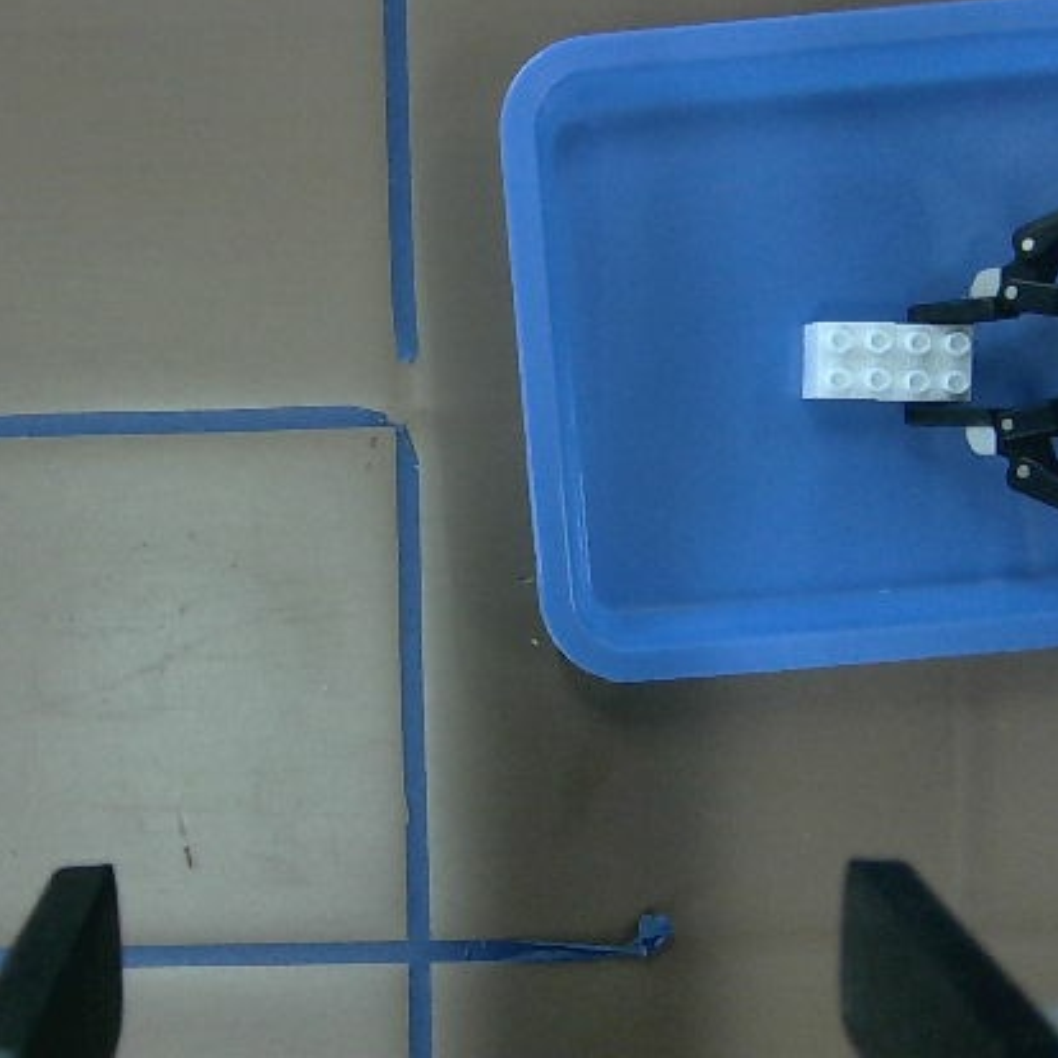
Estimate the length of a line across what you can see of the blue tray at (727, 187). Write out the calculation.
Physical span: about 26.3 cm
Edges: (840, 15), (894, 656)
Apparent span = sqrt((894 - 840)^2 + (656 - 15)^2) = 643 px
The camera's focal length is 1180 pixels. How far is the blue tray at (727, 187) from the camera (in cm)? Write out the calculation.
Depth = focal length * physical span / apparent span = 1180 * 26.3 / 643 = 48.3 cm
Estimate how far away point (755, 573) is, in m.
0.518
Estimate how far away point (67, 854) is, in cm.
53.3
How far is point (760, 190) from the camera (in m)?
0.511
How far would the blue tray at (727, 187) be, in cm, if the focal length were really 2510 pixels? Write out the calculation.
Depth = focal length * physical span / apparent span = 2510 * 26.3 / 643 = 102.7 cm
